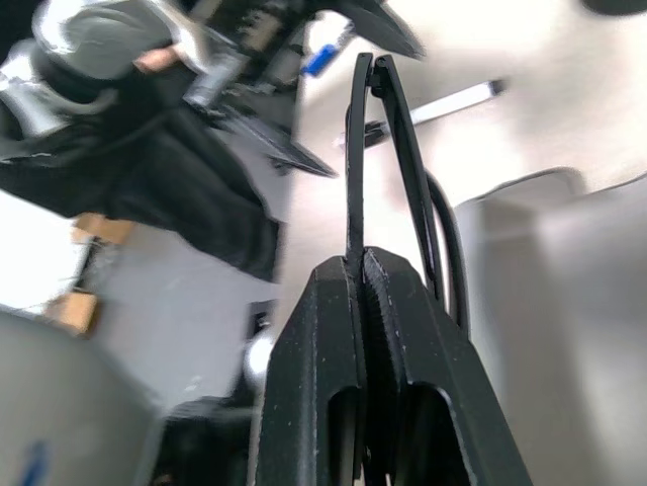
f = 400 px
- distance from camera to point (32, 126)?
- Looks like 281 mm.
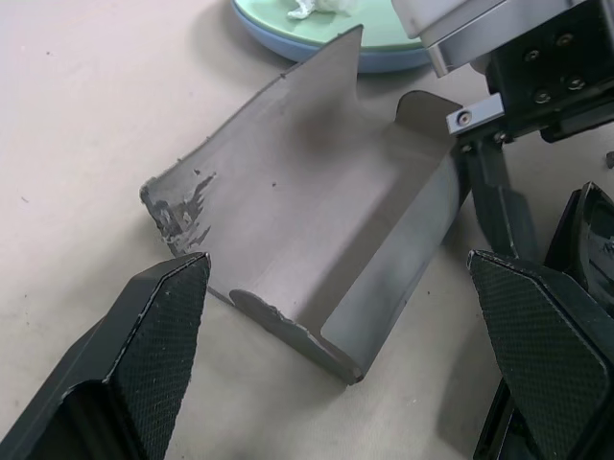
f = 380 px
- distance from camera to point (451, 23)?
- Looks like 123 mm.
